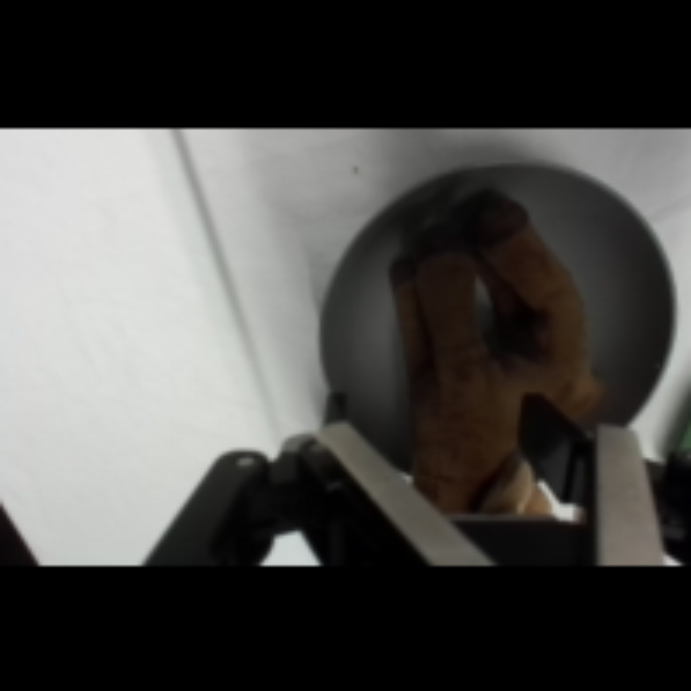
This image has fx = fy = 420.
Distance of the point at (x=515, y=383) from the lens (millimetres)? Reply in plain English.
Answer: 198 mm from the camera.
Tell me: the point at (x=98, y=244) or the point at (x=560, y=390), which is nearer the camera? Reply in plain English.
Answer: Should be the point at (x=560, y=390).
Quick one: depth of the round grey bowl @ (x=630, y=272) (millimetres)? Reply in plain English.
Answer: About 226 mm.
the depth at the point at (x=658, y=206) (millimetres)? Reply in plain English.
Answer: Close to 237 mm.
